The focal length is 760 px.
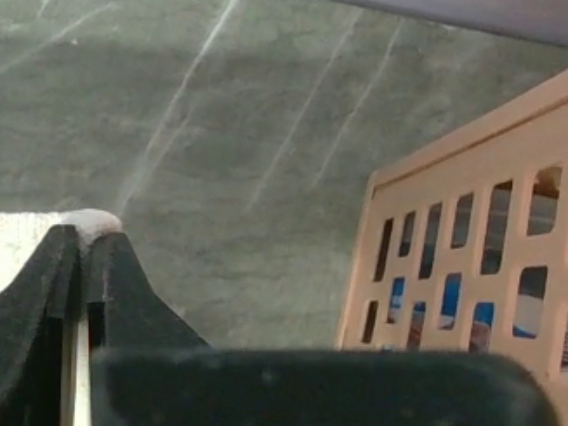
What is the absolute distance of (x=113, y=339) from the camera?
87 mm

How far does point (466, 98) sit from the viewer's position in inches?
12.08

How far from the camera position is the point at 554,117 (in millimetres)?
176

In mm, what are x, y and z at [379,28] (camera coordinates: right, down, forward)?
(36, -72, 304)

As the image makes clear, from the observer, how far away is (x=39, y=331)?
0.289 ft

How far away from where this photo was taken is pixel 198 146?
0.286m

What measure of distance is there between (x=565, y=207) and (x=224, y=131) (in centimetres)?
15.1

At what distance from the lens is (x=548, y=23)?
0.302 metres

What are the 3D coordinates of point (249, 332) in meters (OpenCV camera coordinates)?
(-0.014, 0.043, 0.282)

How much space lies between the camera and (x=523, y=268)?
17.4 cm

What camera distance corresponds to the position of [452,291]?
0.207m

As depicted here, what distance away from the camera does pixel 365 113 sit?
299mm

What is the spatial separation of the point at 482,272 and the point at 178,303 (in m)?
0.122

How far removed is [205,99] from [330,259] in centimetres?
7.6

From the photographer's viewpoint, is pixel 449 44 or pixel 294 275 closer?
pixel 294 275

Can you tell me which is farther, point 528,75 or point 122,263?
point 528,75

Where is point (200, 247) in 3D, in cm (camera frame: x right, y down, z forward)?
(-3.1, 1.3, 28.2)

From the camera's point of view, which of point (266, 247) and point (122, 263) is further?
point (266, 247)

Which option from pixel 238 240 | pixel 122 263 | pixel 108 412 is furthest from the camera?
pixel 238 240

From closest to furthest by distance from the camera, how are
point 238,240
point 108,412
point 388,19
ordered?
point 108,412, point 238,240, point 388,19

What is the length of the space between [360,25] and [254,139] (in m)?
0.062

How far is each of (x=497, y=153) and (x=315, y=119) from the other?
10.8 cm

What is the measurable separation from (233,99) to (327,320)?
89 millimetres
